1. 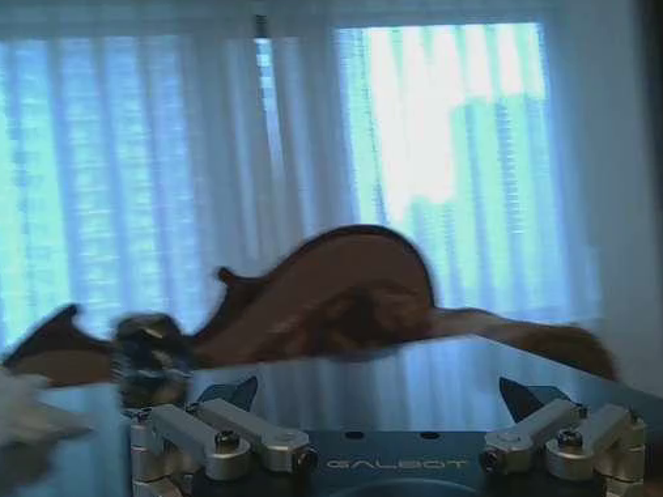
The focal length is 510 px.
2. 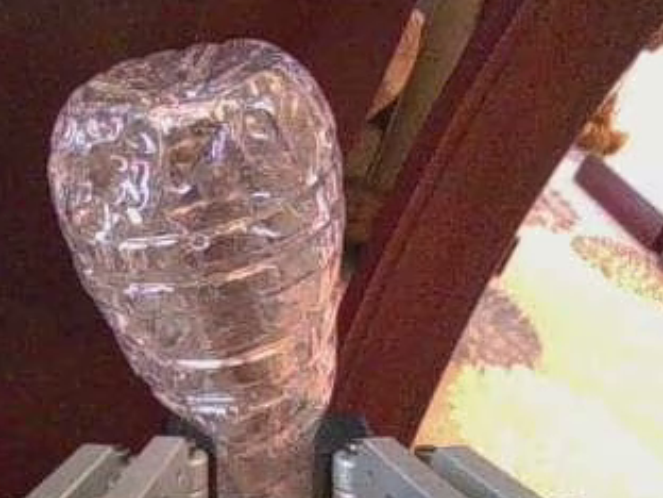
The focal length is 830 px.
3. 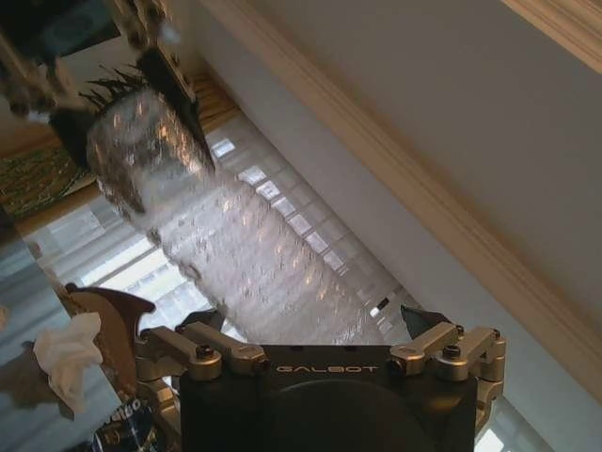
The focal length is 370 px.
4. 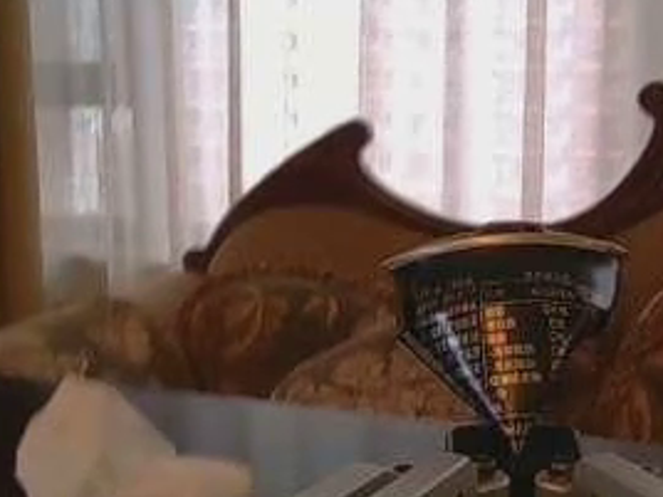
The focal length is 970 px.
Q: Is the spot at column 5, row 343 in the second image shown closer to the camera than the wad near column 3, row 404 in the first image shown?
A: no
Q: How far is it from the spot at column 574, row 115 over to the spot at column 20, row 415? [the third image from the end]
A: around 0.51 meters
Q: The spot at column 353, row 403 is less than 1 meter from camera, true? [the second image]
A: yes
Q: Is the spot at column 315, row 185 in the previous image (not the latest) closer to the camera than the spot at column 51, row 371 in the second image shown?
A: no
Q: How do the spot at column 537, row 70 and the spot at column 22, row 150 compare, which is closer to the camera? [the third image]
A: the spot at column 537, row 70
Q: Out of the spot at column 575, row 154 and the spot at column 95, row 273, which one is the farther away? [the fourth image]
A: the spot at column 95, row 273
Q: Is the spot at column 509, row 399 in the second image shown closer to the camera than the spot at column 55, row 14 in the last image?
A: yes
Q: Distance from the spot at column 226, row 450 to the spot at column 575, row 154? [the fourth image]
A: around 1.89 meters
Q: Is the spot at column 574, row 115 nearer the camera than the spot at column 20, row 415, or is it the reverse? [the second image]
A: the spot at column 574, row 115
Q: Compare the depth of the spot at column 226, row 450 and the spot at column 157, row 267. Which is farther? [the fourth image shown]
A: the spot at column 157, row 267
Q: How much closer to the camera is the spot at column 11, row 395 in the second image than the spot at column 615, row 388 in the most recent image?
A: 0.67 meters
